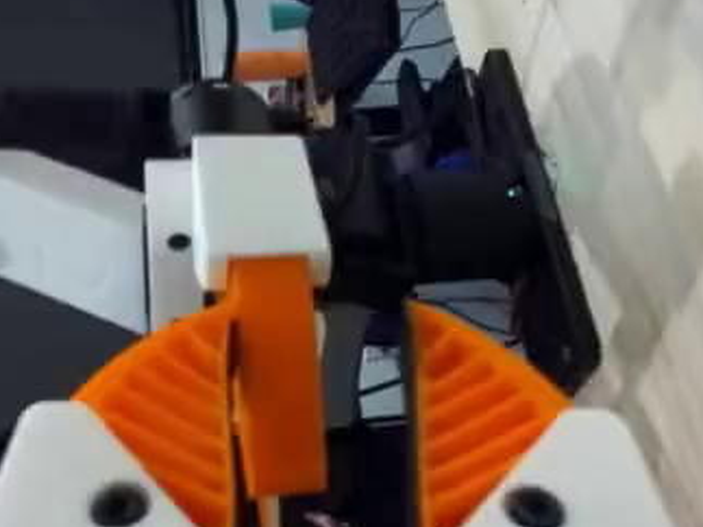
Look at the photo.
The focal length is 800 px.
Operator: The surface at 434,240: less than 0.78 metres from camera? (yes/no)
Robot: yes
Operator: How much deeper does the surface at 175,22 sit in the image than the surface at 499,231? Give it in metres. Number only.
Robot: 2.452
Operator: Could you figure out which of the surface at 621,244 and the surface at 514,251 is farther away?
Robot: surface at 514,251
Operator: Camera distance of the surface at 159,103? Give it in metres. Number only.
Robot: 0.356
Operator: Could you check if the surface at 521,210 is closer to the camera than 0.2 metres? (yes/no)
Robot: no
